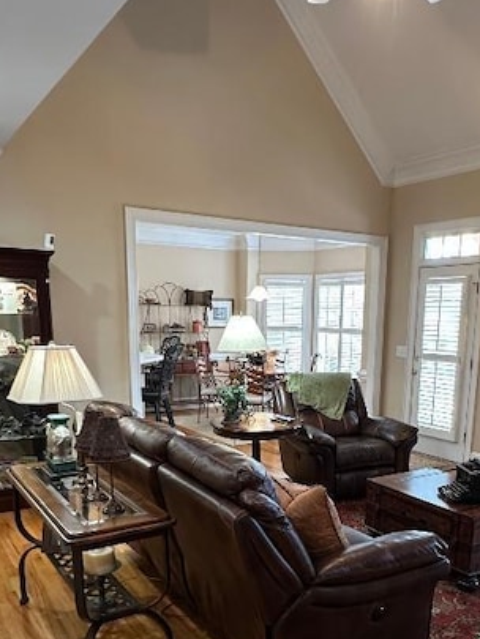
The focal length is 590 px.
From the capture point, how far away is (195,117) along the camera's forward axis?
19.3 feet

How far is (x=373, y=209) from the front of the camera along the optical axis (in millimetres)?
7037

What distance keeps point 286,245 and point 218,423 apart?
20.4 feet

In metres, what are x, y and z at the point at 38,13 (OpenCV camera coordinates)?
(-0.73, -1.09, 2.56)

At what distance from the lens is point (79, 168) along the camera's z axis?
538 cm

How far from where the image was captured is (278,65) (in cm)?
626

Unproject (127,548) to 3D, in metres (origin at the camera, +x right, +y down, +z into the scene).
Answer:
(-0.74, 1.51, 3.74)

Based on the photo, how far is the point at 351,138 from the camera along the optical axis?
6816mm

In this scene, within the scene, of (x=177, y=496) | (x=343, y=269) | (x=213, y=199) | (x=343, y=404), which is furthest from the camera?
(x=343, y=269)

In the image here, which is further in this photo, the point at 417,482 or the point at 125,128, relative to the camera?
the point at 125,128

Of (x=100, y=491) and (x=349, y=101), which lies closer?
(x=100, y=491)

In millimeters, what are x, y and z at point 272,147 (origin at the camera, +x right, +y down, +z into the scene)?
(349, -1613, 6312)

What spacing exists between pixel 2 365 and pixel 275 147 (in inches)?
132

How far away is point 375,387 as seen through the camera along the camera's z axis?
716 cm

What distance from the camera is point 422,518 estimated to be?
3.31 meters

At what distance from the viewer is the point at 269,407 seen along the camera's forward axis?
305 inches

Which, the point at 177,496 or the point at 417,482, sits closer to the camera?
the point at 177,496

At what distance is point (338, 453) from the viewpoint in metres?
4.57

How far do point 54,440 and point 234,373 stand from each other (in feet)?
23.7

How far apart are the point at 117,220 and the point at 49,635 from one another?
3659mm

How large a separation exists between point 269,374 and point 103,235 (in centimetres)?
479

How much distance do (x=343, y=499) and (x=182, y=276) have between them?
7.09m

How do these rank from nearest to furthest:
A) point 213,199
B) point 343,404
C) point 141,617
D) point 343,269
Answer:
point 141,617, point 343,404, point 213,199, point 343,269
